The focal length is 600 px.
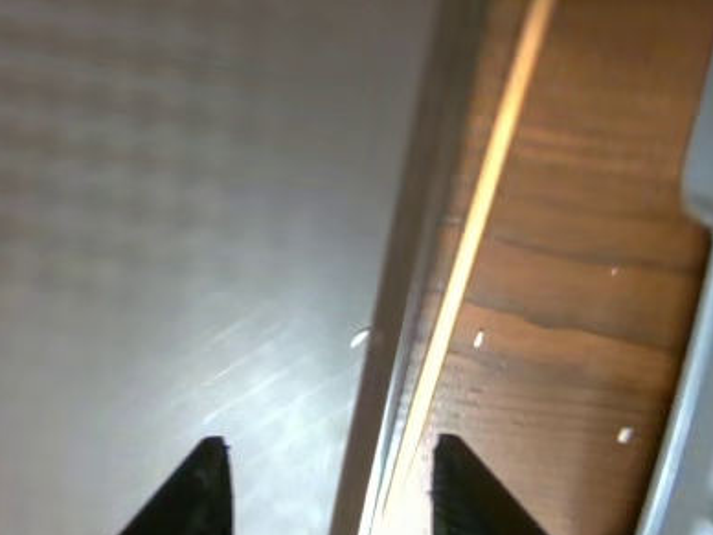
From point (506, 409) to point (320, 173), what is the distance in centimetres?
11.0

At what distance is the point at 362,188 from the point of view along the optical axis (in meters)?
0.204

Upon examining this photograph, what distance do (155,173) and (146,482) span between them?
0.130m

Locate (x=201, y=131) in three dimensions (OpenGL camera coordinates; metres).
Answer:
(-0.054, 0.047, -0.205)

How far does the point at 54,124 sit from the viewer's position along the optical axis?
8.23 inches

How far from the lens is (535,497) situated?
0.231 metres

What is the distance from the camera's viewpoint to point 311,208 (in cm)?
20.8

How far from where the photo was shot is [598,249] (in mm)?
203

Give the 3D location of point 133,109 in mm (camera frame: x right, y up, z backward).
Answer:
(-78, 55, -205)

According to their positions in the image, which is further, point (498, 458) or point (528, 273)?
point (498, 458)

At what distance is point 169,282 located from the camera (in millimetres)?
221

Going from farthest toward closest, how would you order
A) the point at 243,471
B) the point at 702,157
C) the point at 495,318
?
the point at 243,471 > the point at 495,318 > the point at 702,157

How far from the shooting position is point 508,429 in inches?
8.83

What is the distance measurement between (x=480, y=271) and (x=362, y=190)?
0.050 m

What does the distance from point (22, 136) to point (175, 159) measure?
5.8cm

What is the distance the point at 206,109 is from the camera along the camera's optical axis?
0.664ft

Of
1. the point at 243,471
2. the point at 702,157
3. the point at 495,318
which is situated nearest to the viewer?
the point at 702,157

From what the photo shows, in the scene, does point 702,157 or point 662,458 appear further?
point 662,458

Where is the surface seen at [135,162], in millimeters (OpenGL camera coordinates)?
(-79, 37, -210)

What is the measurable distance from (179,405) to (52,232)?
8.2cm

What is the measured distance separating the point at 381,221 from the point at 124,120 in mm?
97

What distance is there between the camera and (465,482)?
0.078 metres
